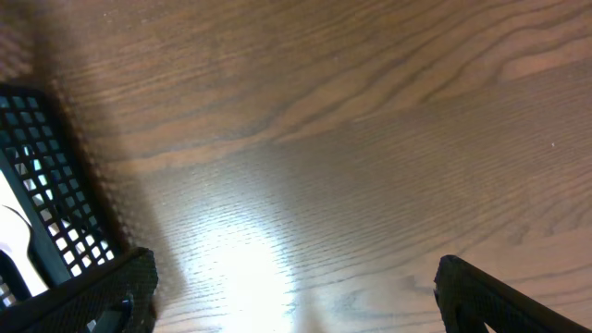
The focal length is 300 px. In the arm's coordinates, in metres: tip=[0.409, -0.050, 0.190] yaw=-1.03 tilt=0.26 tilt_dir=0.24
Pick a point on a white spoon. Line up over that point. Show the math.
White spoon: at (15, 231)
Spot straight below the gripper: (278, 164)
Gap right in the picture ≈ -0.251 m
Gap up in the picture ≈ -0.062 m
Picture right, in the arm's axes = (cos(yaw), sin(yaw)) = (cos(-1.03), sin(-1.03)) = (0.515, -0.857)
Picture up, in the arm's axes = (-sin(yaw), cos(yaw)) = (0.857, 0.515)
Move = gap right · picture right + gap up · picture up = -0.251 · (0.515, -0.857) + (-0.062) · (0.857, 0.515) = (-0.182, 0.183) m
New position = tip + move = (0.409, -0.050) + (-0.182, 0.183) = (0.227, 0.133) m
Length of the move = √((-0.182)² + 0.183²) = 0.258 m
Lined up before moving (within 0.02 m)? 0.258 ≥ 0.02, so no
